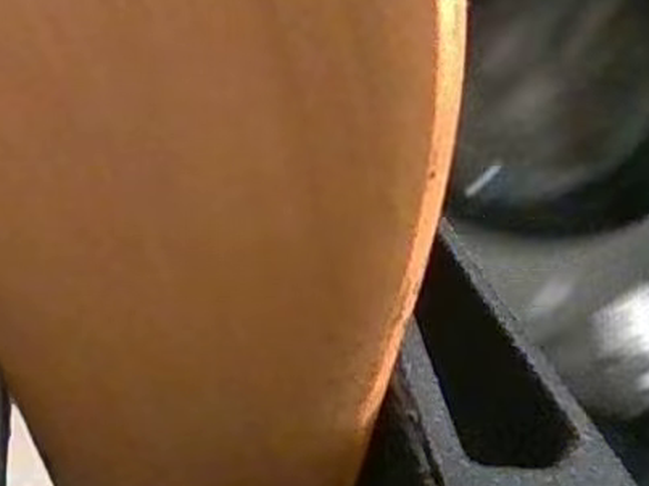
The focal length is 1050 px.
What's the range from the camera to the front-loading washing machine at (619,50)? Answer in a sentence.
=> The z-distance from the camera to the front-loading washing machine at (619,50) is 1299 millimeters.
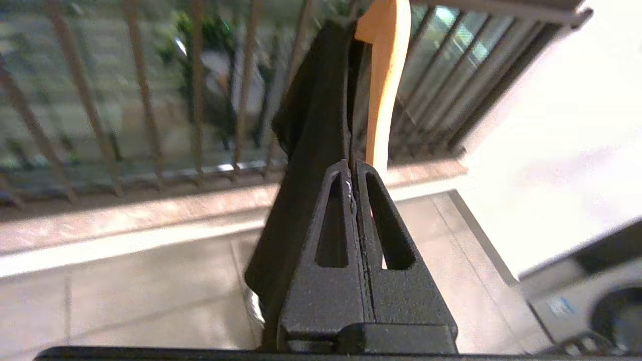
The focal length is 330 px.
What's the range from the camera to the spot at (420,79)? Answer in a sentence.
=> The z-distance from the camera to the spot at (420,79) is 1181 millimeters.
